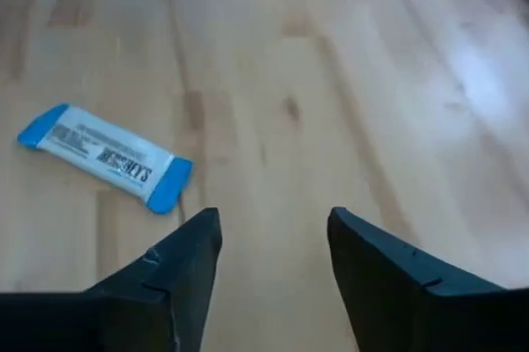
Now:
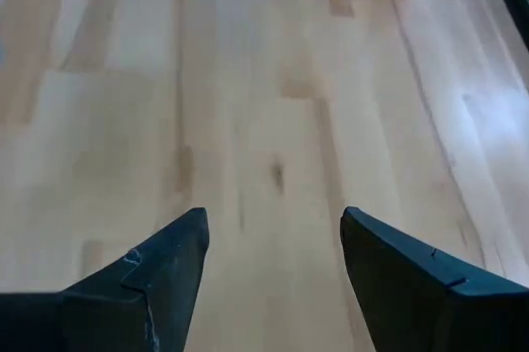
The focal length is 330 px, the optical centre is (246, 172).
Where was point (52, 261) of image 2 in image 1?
[62, 215]
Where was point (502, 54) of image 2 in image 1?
out of view
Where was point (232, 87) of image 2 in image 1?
[231, 31]
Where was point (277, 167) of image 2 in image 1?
[291, 101]
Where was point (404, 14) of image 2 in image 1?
out of view
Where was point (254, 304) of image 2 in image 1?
[290, 238]
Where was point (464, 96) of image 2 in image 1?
[464, 24]
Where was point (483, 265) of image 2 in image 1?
[514, 179]
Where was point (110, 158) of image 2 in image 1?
[113, 107]
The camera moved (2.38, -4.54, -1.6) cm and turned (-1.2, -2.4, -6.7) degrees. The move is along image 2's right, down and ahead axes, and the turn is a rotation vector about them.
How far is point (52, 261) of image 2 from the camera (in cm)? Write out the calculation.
Match in image 1: (62, 215)
Lens distortion: small
Corrected for the turn = (62, 215) rotated by (1.2, 2.4, 6.7) degrees = (77, 187)
Shift in y = 187 - 261 = -74 px
Pixels from centre = 187 - 172 = 15 px
Depth = (focal length * move down - pixels from centre * move ahead) / shift = (330 * (-4.54) - 15 * (-1.6)) / (-74) = (-1498.2 - (-24)) / (-74) = -1474.2 / (-74) = 19.9 cm
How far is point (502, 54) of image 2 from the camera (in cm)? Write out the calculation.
Match in image 1: out of view, so can't triangulate
Depth ≈ 34.3 cm
